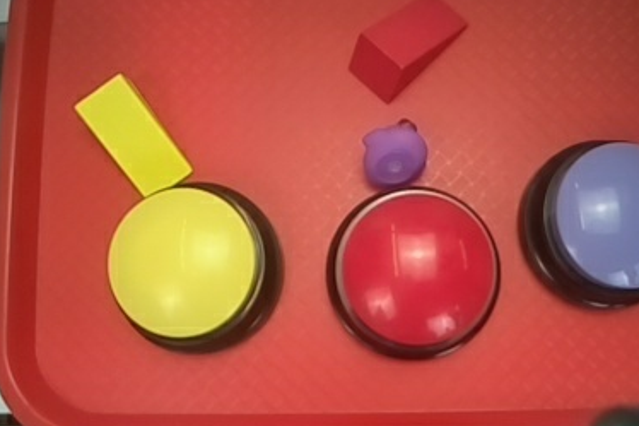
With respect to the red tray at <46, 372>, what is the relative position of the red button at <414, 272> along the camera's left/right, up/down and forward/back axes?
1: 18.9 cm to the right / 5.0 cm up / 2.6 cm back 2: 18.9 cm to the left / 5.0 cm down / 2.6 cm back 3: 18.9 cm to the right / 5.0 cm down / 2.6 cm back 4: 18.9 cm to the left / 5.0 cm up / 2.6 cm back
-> 1: 18.9 cm to the right / 5.0 cm up / 2.6 cm back
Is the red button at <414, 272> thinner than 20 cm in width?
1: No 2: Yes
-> 2: Yes
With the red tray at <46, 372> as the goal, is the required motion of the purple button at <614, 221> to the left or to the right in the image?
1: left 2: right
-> 1: left
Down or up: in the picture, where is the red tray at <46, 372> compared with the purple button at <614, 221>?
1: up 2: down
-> 2: down
